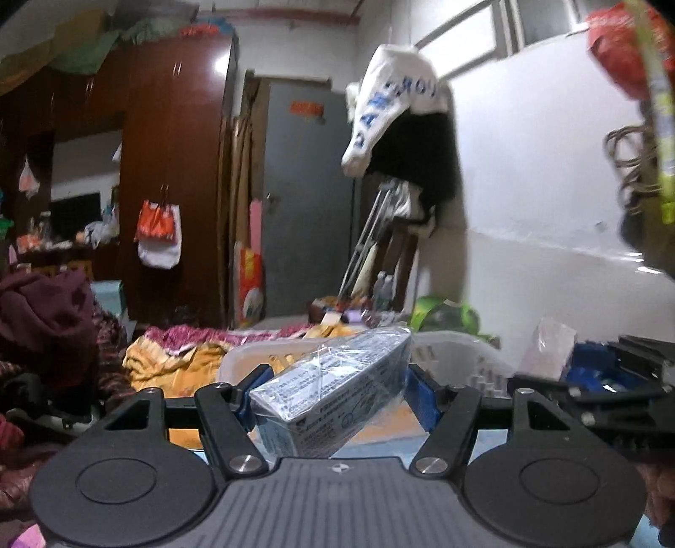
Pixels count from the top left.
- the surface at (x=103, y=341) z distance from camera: 70 cm
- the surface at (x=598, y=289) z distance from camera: 59 cm
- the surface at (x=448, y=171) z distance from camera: 115 cm
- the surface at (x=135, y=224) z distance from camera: 189 cm
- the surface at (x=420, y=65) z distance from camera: 103 cm
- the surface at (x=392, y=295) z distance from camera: 157 cm
